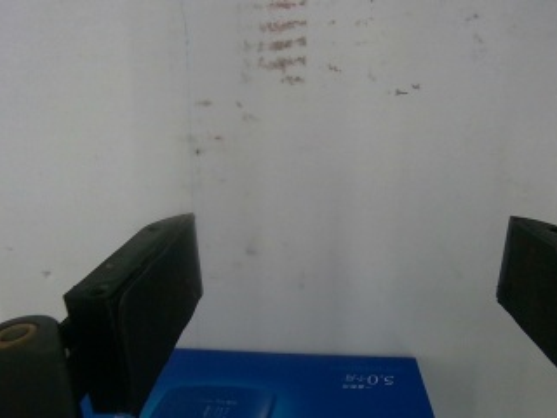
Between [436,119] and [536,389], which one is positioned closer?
[436,119]

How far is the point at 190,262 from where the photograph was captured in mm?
96

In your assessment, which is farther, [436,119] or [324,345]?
[324,345]

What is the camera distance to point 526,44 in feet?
0.71

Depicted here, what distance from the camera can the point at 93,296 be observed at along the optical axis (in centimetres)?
6.6

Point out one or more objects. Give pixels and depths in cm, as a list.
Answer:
- blue box [291,387]: 23.7 cm

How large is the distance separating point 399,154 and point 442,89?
4.8 cm

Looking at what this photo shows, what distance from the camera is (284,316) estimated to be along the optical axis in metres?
0.27

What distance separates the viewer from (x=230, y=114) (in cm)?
25.2

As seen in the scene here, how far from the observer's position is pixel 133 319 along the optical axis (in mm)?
70

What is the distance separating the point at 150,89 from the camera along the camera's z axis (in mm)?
258

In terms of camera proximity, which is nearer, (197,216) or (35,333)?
(35,333)

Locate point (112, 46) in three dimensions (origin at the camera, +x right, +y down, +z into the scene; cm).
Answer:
(-10.8, -10.7, 25.7)

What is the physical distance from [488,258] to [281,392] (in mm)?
160

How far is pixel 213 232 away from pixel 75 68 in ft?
0.47

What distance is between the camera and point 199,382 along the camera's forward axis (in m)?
0.25

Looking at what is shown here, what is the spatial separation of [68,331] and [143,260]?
1.7 centimetres

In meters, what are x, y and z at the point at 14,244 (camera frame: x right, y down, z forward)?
(-0.194, 0.026, 0.295)
